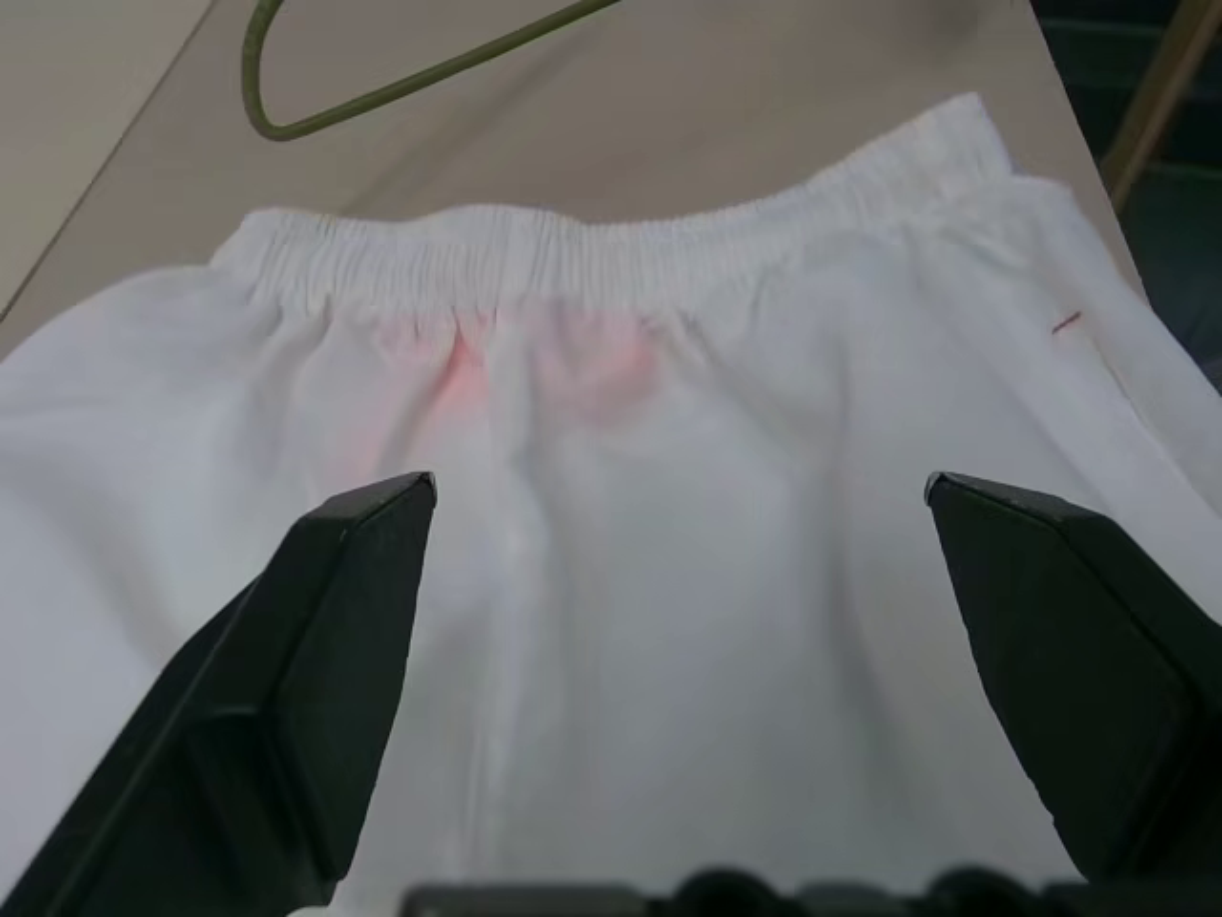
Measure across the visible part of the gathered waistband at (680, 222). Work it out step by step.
Real size: about 22.1 cm
Edge pixels: (254, 292), (1010, 168)
Apparent size = sqrt((1010 - 254)^2 + (292 - 168)^2) = 766 px
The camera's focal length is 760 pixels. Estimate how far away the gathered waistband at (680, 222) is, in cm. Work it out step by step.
Distance = focal length * real size / apparent size = 760 * 22.1 / 766 = 21.9 cm
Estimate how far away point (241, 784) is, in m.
0.061
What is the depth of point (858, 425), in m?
0.171
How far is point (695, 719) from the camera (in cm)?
14.8
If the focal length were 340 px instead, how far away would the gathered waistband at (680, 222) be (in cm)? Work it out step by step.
Distance = focal length * real size / apparent size = 340 * 22.1 / 766 = 9.8 cm
